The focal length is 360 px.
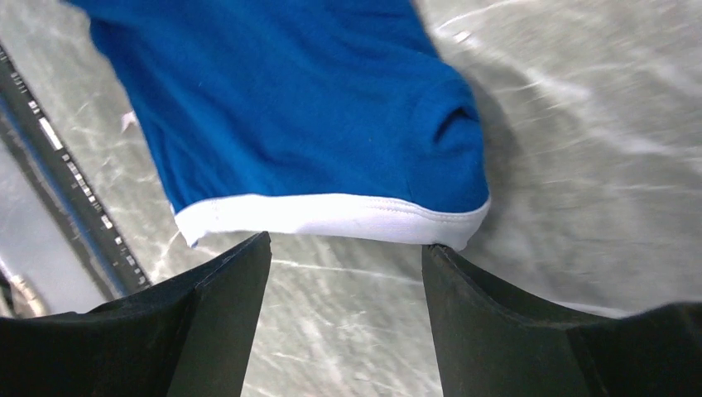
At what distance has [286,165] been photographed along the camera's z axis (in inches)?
6.35

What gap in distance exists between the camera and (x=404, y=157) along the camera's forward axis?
0.130m

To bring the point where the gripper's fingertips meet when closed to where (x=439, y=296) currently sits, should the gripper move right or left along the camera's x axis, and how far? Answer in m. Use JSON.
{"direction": "right", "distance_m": 0.032}

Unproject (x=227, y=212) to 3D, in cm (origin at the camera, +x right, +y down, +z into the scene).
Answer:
(-7.0, 0.9, 19.2)

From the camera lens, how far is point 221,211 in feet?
0.639

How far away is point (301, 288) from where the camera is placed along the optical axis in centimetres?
21.0

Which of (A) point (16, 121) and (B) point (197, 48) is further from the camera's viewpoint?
(A) point (16, 121)

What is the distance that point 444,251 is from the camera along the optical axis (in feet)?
0.387

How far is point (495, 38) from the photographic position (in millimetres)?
112

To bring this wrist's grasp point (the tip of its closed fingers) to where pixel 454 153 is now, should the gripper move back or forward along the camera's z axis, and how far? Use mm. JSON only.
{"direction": "back", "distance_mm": 27}

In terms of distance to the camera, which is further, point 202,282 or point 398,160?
point 398,160

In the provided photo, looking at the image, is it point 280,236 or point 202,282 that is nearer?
point 202,282

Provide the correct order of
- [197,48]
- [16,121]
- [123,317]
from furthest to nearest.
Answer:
[16,121], [197,48], [123,317]

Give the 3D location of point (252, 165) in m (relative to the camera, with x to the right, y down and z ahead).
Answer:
(-0.050, -0.015, 0.169)

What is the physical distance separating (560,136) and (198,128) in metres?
0.167

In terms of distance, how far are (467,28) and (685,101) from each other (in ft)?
0.205

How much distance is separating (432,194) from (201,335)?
0.083m

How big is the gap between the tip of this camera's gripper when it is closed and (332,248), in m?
0.037

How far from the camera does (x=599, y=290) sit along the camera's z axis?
12.3 centimetres

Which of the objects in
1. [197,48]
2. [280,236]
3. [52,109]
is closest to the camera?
[197,48]

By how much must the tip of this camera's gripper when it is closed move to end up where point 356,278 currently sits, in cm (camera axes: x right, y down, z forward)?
(0.5, 2.3, 3.4)

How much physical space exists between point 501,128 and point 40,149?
0.415 meters

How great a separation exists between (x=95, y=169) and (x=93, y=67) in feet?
0.316

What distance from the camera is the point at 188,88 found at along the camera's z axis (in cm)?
18.3

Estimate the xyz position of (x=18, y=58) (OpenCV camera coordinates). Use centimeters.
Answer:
(-28.4, -11.6, 29.8)

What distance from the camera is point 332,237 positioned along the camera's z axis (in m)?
0.182

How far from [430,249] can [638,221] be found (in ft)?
0.211
